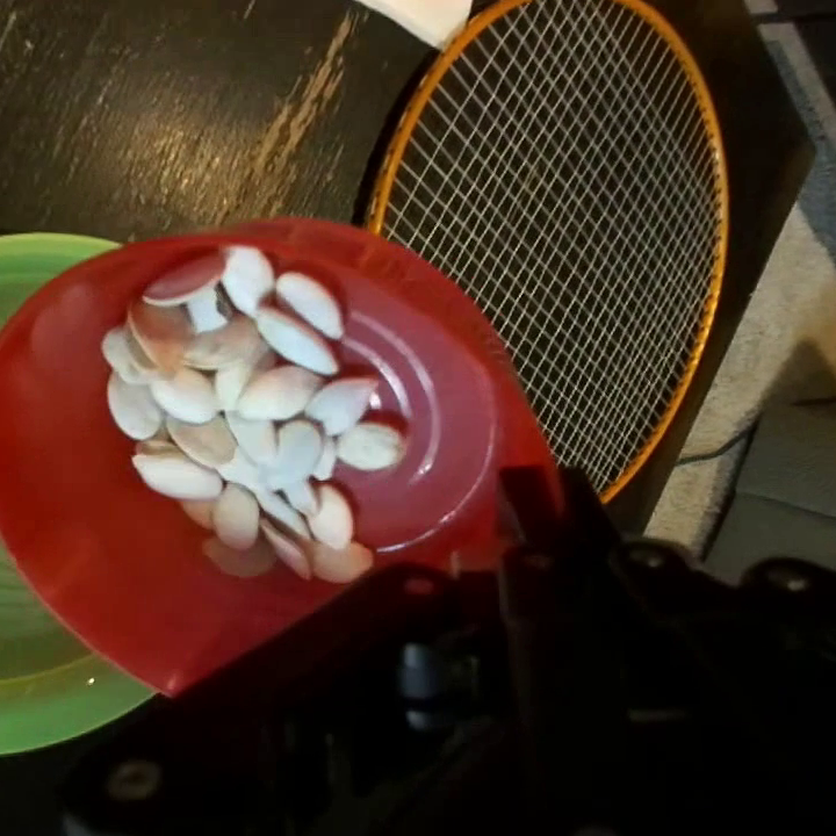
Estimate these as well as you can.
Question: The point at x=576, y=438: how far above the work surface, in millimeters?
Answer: Approximately 0 mm.

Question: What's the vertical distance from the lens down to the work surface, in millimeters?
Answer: Approximately 305 mm.

